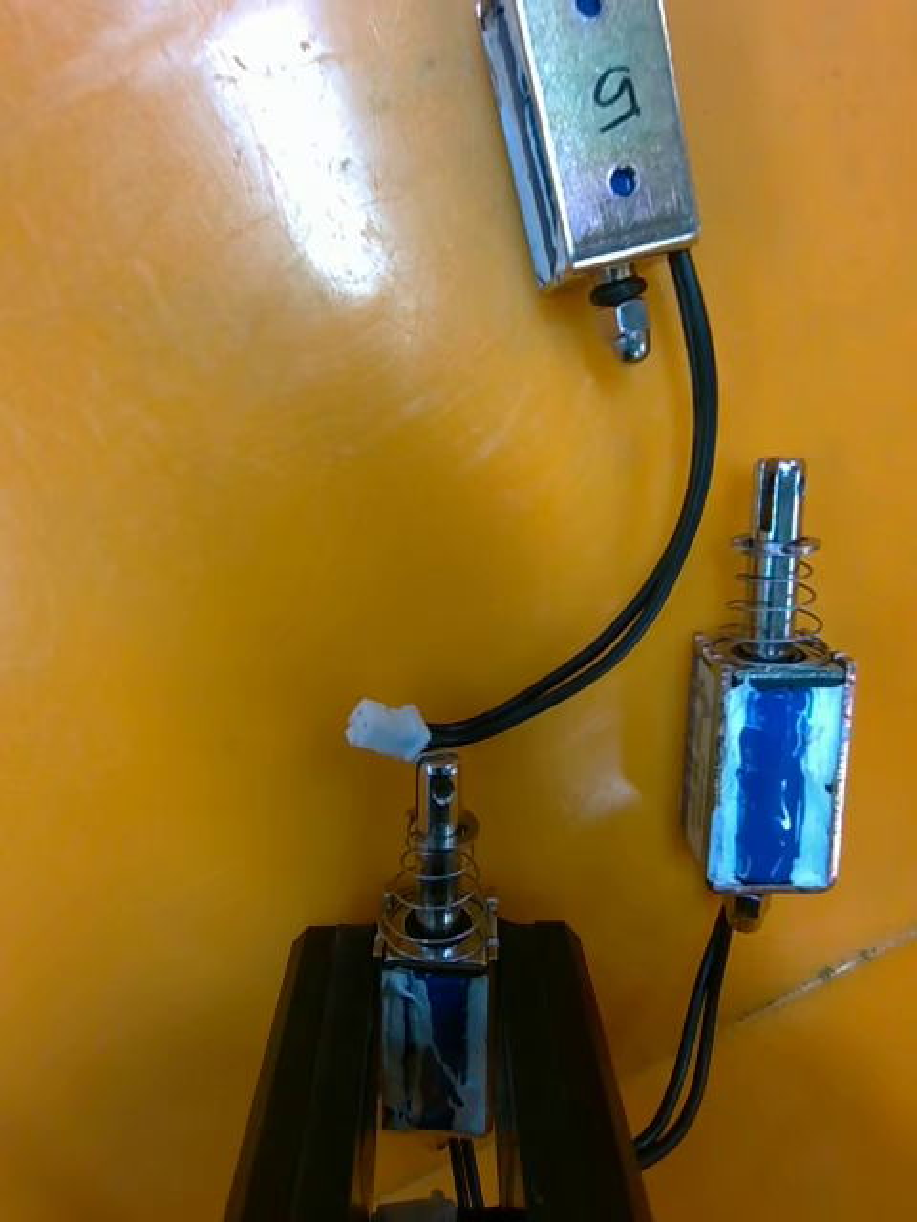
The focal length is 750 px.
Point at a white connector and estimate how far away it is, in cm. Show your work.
Pixel: (386, 728)
Opposite edges: (348, 721), (430, 737)
Size in pixels = √((430 − 348)² + (737 − 721)²) = 84 px
Real size ≈ 1.1 cm
Depth = focal length × real size ÷ size in pixels = 750 × 1.1 ÷ 84 = 9.8 cm
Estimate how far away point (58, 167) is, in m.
0.078
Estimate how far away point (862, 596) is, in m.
0.099
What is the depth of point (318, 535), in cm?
9.1
